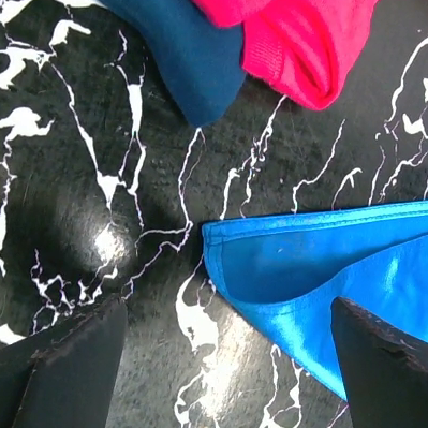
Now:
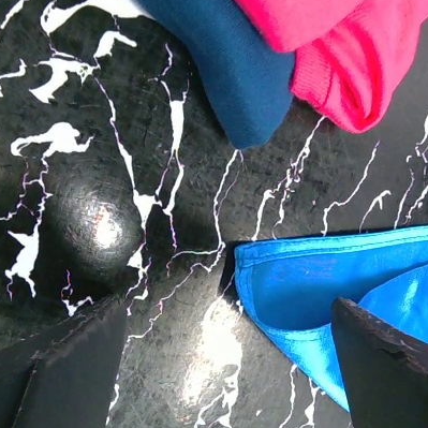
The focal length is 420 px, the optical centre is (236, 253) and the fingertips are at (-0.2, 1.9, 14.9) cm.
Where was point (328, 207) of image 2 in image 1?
[297, 185]
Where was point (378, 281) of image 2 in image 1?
[354, 258]
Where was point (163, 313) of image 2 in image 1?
[134, 292]
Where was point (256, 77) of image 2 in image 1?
[204, 54]
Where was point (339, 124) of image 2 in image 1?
[298, 102]
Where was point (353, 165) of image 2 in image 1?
[319, 144]
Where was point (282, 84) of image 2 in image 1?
[232, 60]
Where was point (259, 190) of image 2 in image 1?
[223, 169]
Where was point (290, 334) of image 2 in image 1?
[260, 307]
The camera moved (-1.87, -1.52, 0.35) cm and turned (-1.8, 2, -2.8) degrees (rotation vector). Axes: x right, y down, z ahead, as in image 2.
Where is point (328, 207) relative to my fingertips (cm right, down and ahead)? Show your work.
Match in image 1: (297, 185)
Lens distortion: small
Without the rotation = (297, 185) rotated by (1.8, -2, 2.8) degrees = (286, 174)
Shift in x = 286 - 328 = -42 px
Pixels from centre = 286 - 236 = 50 px
Depth = (focal length · move right - pixels from centre · move ahead) / shift = (420 · (-1.87) - 50 · 0.35) / (-42) = (-785.4 - 17.5) / (-42) = -802.9 / (-42) = 19.1 cm
Right of the camera = (x - centre x) · depth / focal length = (328 - 236) · 19.1 / 420 = 4.2 cm
Down from the camera = (y - centre y) · depth / focal length = (207 - 253) · 19.1 / 420 = -2.1 cm
Offset = (right, down, depth) - fingertips = (4.2, -2.1, 19.1) - (-0.2, 1.9, 14.9) = (4.4, -4.0, 4.2) cm
Between the fingers? no
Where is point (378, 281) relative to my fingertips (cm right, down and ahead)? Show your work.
Match in image 1: (354, 258)
Lens distortion: small
Without the rotation = (354, 258) rotated by (1.8, -2, 2.8) degrees = (338, 250)
Shift in x = 338 - 378 = -40 px
Pixels from centre = 338 - 236 = 102 px
Depth = (focal length · move right - pixels from centre · move ahead) / shift = (420 · (-1.87) - 102 · 0.35) / (-40) = (-785.4 - 35.7) / (-40) = -821.1 / (-40) = 20.5 cm
Right of the camera = (x - centre x) · depth / focal length = (378 - 236) · 20.5 / 420 = 6.9 cm
Down from the camera = (y - centre y) · depth / focal length = (281 - 253) · 20.5 / 420 = 1.4 cm
Offset = (right, down, depth) - fingertips = (6.9, 1.4, 20.5) - (-0.2, 1.9, 14.9) = (7.1, -0.5, 5.6) cm
Between the fingers? no
